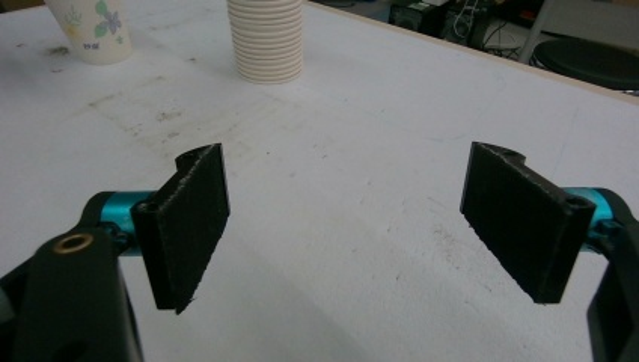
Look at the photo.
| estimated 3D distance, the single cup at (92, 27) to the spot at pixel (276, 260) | 32 centimetres. |
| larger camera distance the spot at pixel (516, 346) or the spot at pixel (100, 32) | The spot at pixel (100, 32). |
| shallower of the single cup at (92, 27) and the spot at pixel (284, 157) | The spot at pixel (284, 157). |
